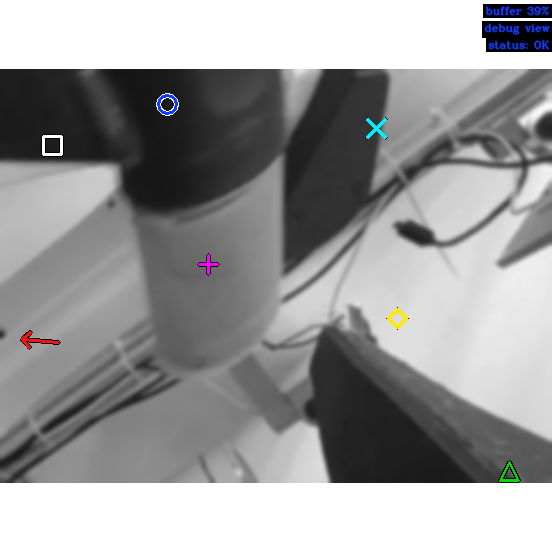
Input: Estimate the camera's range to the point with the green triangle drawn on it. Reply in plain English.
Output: The point with the green triangle drawn on it sits about 9.2 cm away.
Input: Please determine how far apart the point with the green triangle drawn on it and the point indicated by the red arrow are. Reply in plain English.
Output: Approximately 39.8 cm.
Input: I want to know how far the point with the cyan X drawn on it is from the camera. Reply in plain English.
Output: 42.2 cm, roughly.
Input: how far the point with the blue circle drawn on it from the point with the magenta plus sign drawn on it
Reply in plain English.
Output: The distance is about 2.6 cm.
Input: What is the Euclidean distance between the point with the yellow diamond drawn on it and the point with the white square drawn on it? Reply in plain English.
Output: About 117.2 cm apart.
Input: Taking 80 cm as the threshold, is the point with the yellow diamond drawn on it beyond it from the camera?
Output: yes
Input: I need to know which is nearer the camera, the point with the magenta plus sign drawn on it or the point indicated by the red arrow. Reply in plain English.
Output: The point with the magenta plus sign drawn on it is closer to the camera.
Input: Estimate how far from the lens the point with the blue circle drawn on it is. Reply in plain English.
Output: Roughly 11.2 cm.
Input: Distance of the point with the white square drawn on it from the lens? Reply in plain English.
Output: Looks like 11.9 cm.
